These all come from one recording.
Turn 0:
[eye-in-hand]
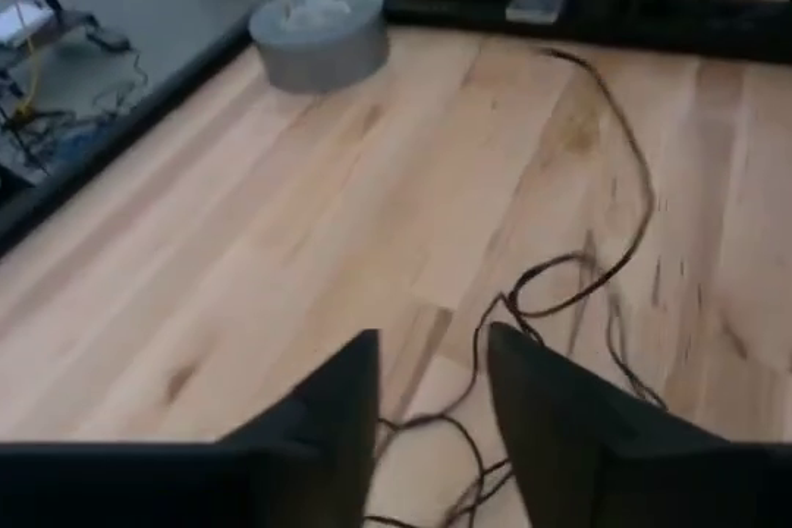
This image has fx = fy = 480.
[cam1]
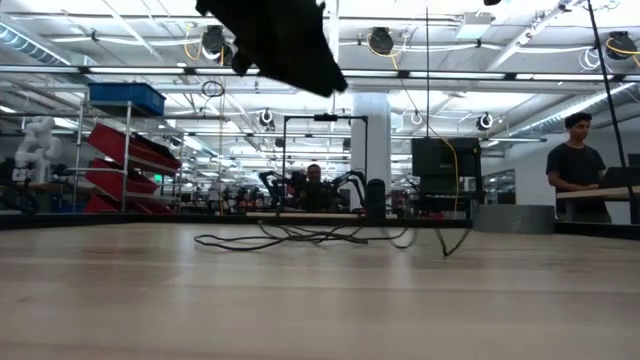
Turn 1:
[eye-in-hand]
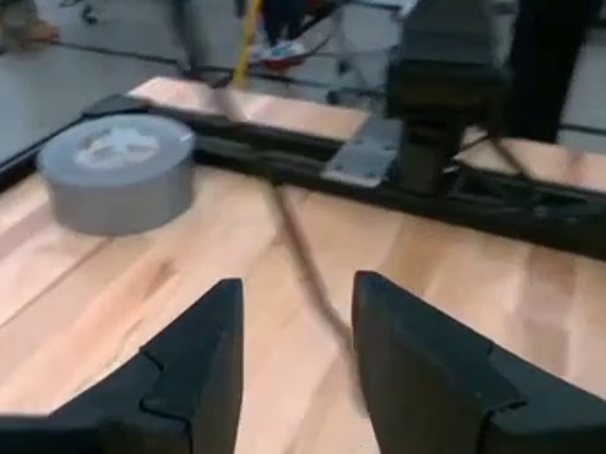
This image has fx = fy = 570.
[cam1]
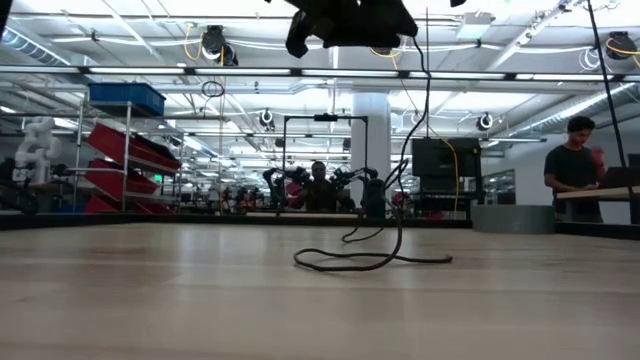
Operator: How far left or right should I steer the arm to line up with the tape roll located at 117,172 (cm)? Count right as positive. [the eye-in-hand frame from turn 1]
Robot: -12.4
